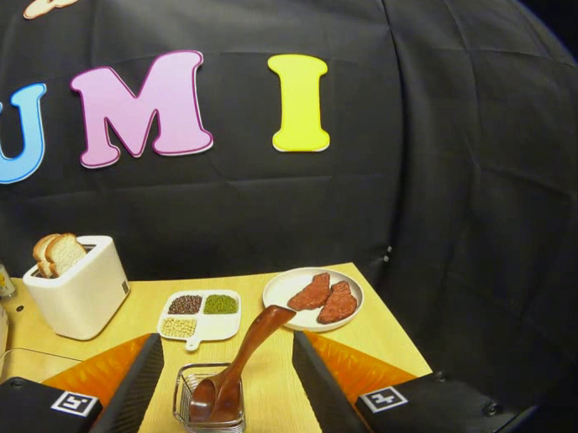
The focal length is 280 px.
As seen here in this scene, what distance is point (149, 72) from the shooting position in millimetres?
504

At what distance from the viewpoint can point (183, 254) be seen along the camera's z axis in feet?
2.243

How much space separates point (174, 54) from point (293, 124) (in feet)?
1.218

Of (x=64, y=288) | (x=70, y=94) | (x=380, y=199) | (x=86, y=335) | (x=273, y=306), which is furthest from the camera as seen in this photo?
(x=380, y=199)

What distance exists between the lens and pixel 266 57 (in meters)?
0.584

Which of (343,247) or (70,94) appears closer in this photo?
(70,94)

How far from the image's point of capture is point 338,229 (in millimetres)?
811

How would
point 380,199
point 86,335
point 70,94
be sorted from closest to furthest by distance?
point 86,335 < point 70,94 < point 380,199

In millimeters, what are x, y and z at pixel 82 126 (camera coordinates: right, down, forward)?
(-497, -266, 490)

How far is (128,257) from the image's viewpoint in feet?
2.090

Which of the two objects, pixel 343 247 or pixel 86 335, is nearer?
pixel 86 335

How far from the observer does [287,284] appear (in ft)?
1.897

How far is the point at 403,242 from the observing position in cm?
86.9

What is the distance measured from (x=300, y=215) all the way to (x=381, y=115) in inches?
16.96

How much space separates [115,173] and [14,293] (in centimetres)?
50.7

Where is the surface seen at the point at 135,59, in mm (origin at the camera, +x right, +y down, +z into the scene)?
(-349, -451, 480)

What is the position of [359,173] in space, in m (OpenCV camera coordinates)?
(0.211, -0.142, 0.772)

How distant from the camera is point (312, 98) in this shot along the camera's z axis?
657 mm

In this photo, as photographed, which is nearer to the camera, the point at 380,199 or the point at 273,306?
the point at 273,306

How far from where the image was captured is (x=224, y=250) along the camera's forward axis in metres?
0.716

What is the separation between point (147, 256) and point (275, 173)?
0.430 m

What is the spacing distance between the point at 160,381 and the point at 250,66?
0.777 meters

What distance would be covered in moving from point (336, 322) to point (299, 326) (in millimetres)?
67
